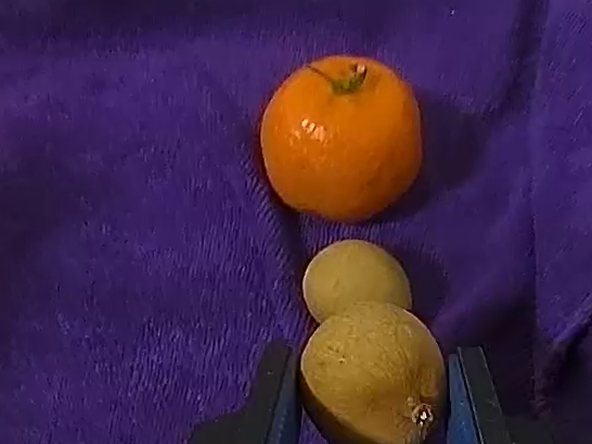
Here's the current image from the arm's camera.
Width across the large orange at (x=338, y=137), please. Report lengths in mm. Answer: 41 millimetres
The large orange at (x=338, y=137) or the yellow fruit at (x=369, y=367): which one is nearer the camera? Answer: the yellow fruit
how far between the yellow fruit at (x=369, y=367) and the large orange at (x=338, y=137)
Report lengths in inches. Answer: 2.7 inches
